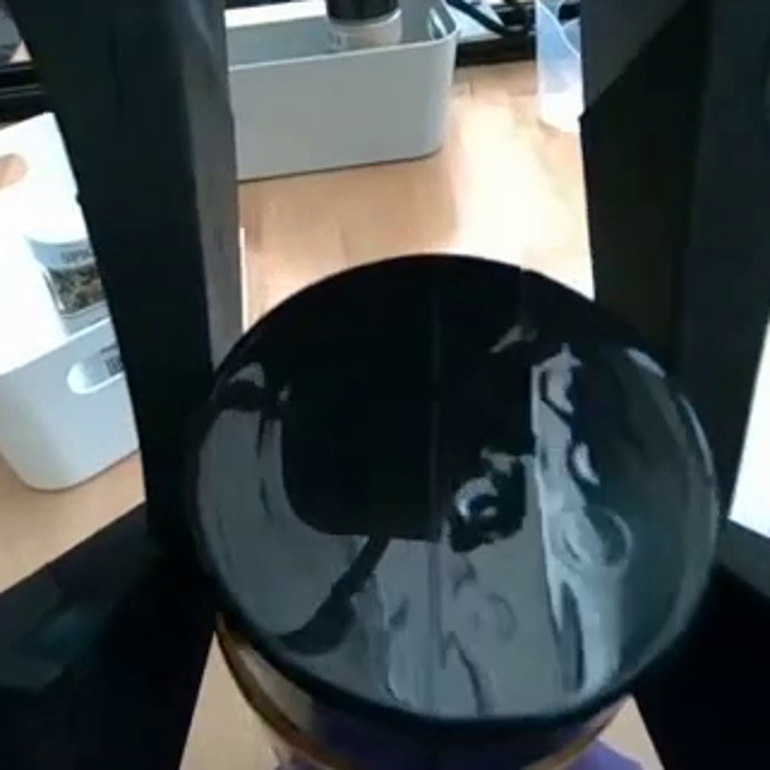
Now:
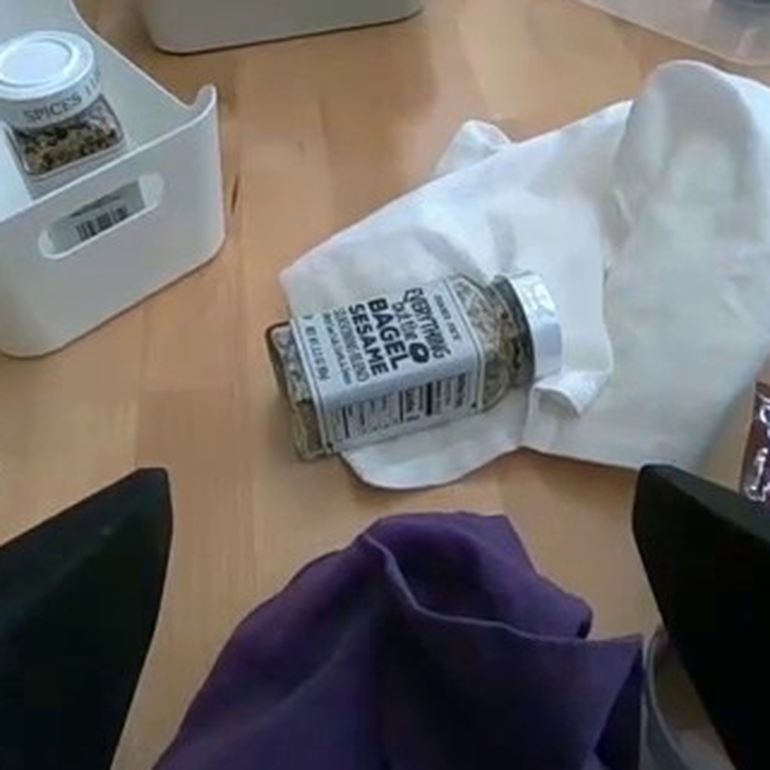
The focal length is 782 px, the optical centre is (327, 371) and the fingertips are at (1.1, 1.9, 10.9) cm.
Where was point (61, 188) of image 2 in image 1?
[93, 325]
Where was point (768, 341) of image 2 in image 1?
out of view
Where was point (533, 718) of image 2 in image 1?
out of view
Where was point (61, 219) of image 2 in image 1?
[91, 355]
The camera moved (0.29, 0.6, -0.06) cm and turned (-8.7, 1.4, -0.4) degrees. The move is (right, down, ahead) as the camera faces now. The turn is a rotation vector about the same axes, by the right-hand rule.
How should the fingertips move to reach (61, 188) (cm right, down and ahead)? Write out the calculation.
In image 1: (93, 325)
Lens distortion: small, but the shift is too small to rely on once the turn is undone
Estimated depth: about 31.6 cm
Right of the camera = (x - centre x) * depth / focal length = (61 - 327) * 31.6 / 782 = -10.7 cm
Down from the camera = (y - centre y) * depth / focal length = (188 - 371) * 31.6 / 782 = -7.4 cm
From the fingertips = (right, down, depth) - fingertips = (-10.7, -7.4, 31.6) - (1.1, 1.9, 10.9) = (-11.8, -9.3, 20.7) cm
Would the fingertips close on that exact spot? no
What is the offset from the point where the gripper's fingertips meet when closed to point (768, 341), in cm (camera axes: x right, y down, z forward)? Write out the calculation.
In image 1: out of view, so can't triangulate
Estimated depth: about 27.9 cm
Right of the camera: about 15.9 cm
Down from the camera: about -1.1 cm
From the fingertips = (right, down, depth) - fingertips = (15.9, -1.1, 27.9) - (1.1, 1.9, 10.9) = (14.8, -3.0, 17.0) cm
Would the fingertips close on that exact spot? no
